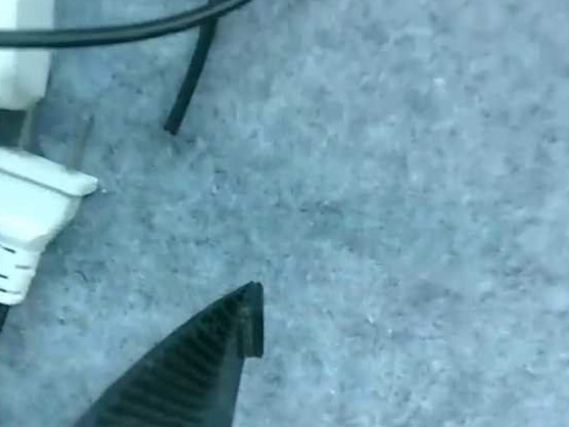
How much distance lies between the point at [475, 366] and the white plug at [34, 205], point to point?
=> 0.12 m.
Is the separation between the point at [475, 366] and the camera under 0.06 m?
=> Nope.
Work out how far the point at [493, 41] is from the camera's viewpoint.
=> 0.12 m.
